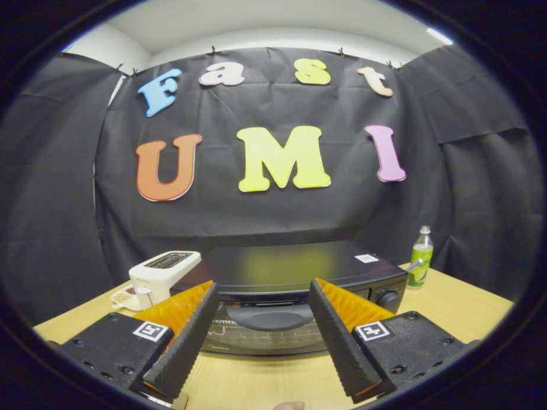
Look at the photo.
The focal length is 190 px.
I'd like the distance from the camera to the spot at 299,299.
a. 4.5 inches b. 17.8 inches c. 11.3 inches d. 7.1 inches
d
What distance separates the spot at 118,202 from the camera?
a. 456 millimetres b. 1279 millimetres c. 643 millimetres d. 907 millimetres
c
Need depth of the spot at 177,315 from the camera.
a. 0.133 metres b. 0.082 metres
b
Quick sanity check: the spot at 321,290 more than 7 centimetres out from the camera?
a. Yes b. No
a
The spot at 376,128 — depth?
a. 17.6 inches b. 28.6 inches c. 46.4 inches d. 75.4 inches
b
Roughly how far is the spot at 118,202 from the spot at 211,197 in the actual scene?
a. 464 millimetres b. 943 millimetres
a
